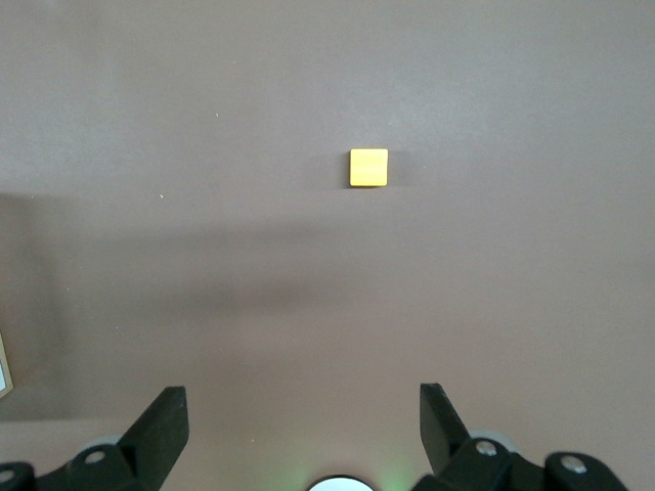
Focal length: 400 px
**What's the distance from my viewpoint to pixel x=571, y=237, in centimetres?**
about 59.1 centimetres

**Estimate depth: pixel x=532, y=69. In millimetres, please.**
about 547 millimetres

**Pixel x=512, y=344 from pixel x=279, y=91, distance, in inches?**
about 20.8 inches

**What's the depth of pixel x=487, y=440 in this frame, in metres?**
about 0.107 metres

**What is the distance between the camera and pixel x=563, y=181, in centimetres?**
about 57.5 centimetres

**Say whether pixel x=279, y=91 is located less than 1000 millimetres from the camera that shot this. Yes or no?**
yes

